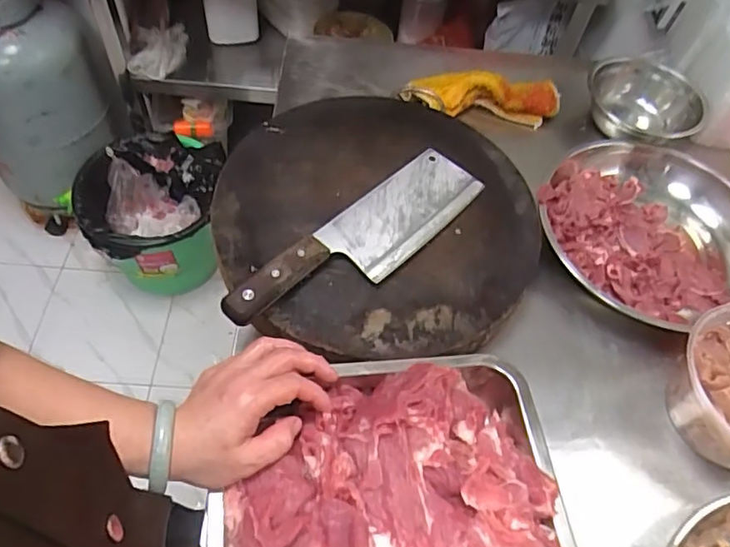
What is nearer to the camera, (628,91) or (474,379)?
(474,379)

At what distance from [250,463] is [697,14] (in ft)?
2.588

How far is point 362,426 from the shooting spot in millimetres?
455

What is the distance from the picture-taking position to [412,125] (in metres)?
0.658

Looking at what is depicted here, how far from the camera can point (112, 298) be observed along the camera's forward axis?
147.1cm

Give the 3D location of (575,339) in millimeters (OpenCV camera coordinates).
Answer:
(208, 65, 573)

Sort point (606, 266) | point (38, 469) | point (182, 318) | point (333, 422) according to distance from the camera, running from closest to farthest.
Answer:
point (38, 469), point (333, 422), point (606, 266), point (182, 318)

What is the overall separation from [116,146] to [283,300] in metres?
0.999

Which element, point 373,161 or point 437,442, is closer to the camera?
point 437,442

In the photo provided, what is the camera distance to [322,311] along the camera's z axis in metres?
0.521

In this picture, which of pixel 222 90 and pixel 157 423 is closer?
pixel 157 423

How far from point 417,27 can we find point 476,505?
1.074 metres

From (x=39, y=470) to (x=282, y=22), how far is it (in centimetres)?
126.0

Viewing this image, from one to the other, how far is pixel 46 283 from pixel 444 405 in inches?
54.35

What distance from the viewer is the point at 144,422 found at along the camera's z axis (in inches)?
16.32

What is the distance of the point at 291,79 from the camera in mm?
745

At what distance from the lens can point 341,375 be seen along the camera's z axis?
0.484 m

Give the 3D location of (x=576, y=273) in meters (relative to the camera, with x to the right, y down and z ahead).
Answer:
(0.212, 0.000, 0.576)

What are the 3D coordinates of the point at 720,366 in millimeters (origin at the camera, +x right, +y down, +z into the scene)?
(297, 78, 488)

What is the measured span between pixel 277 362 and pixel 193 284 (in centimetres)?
101.7

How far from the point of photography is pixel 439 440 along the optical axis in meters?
0.446

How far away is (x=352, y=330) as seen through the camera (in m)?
0.513

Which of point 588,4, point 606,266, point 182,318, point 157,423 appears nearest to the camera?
point 157,423
